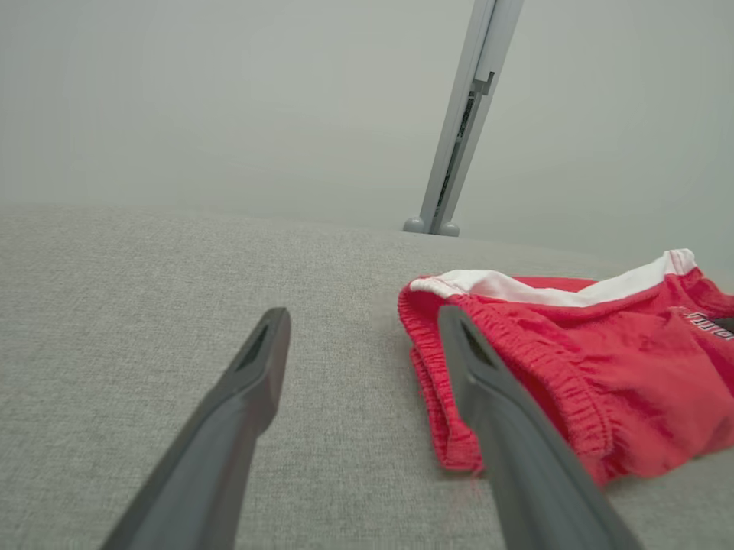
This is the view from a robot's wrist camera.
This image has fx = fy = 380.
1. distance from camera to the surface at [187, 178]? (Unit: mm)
Close to 635 millimetres.
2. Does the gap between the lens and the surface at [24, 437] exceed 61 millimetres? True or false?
True
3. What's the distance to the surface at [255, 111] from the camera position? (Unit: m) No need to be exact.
Roughly 0.58 metres.
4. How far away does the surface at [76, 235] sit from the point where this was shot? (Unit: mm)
Around 291 millimetres.
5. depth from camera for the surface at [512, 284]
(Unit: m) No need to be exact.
Approximately 0.23 metres.
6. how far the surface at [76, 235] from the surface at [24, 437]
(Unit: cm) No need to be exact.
Around 19 centimetres.
